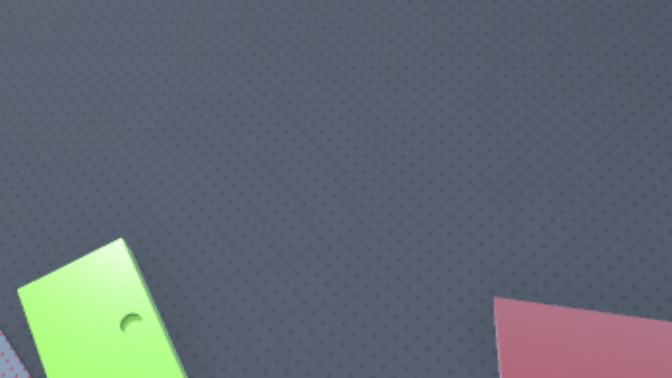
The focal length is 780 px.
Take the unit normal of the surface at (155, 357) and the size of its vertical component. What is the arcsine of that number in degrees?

90

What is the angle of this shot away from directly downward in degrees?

31

